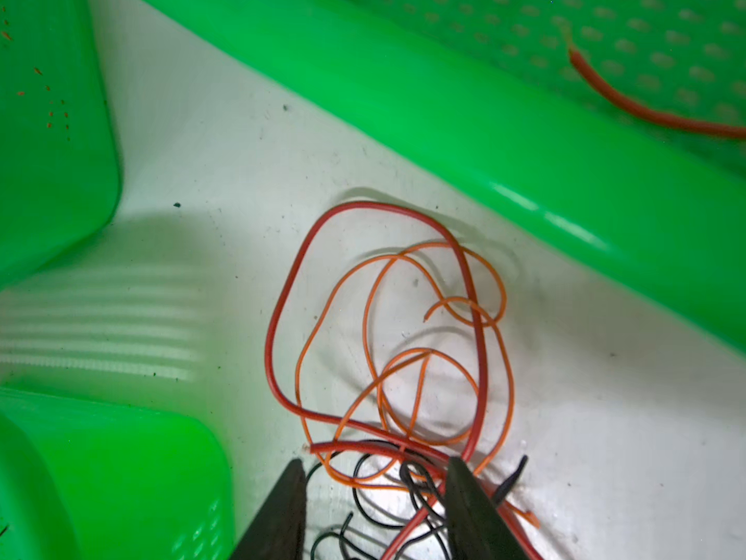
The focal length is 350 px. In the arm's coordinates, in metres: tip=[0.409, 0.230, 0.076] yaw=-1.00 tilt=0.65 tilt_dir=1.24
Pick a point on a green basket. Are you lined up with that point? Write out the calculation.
Green basket: pixel (102, 484)
Going straight down, the gripper lands at: (426, 405)
Offset right in the image ≈ -0.096 m
Offset up in the image ≈ -0.017 m
Image right, in the arm's axes = (cos(yaw), sin(yaw)) = (cos(-1.00), sin(-1.00)) = (0.540, -0.841)
Image up, in the arm's axes = (-sin(yaw), cos(yaw)) = (0.841, 0.540)
Move = offset right × image right + offset up × image up = -0.096 × (0.540, -0.841) + (-0.017) × (0.841, 0.540) = (-0.066, 0.072) m
Target = tip + move = (0.409, 0.230) + (-0.066, 0.072) = (0.343, 0.302) m
Distance to move = √((-0.066)² + 0.072²) = 0.098 m
Lined up (within 0.02 m)? 0.098 ≥ 0.02, so no
